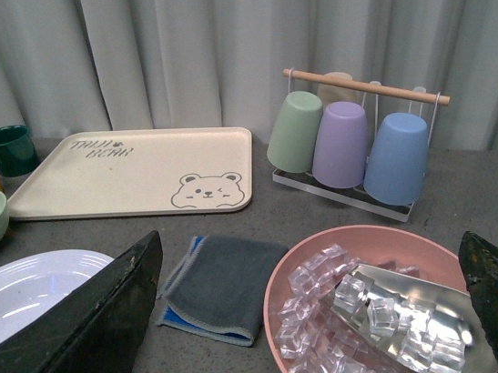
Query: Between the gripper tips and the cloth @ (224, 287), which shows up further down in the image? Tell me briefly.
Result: The cloth @ (224, 287) is further down in the image.
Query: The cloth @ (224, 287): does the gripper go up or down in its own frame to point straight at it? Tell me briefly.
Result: Shift down.
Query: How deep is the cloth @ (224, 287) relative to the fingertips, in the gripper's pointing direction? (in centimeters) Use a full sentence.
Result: The fingertips would draw even with the cloth @ (224, 287) after a forward move of 21.2cm.
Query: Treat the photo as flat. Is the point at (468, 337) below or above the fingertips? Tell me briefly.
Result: In the photo, the point at (468, 337) is below the fingertips.
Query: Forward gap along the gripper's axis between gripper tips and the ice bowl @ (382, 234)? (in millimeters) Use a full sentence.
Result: The approach depth from the fingertips to the ice bowl @ (382, 234) is about 212mm.
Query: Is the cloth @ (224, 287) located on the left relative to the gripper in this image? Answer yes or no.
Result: Yes
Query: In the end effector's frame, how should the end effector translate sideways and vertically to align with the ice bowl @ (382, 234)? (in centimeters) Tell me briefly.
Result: It's 10.5cm right and 18.7cm down.
